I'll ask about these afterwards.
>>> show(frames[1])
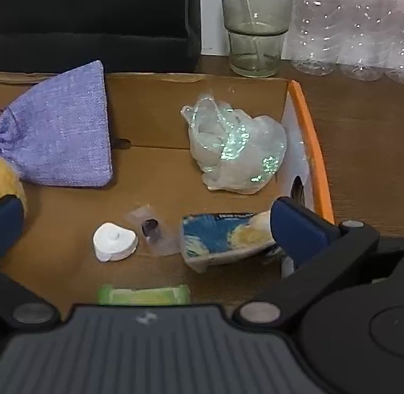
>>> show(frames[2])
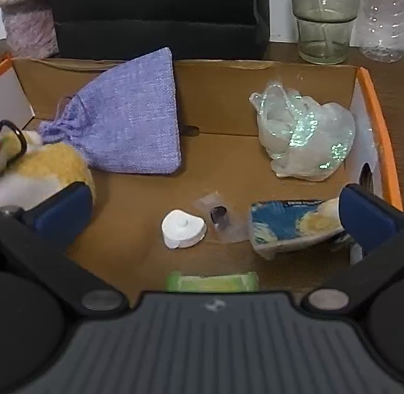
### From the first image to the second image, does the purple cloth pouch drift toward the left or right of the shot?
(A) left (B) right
B

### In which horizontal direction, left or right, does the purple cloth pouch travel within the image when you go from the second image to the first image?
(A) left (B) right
A

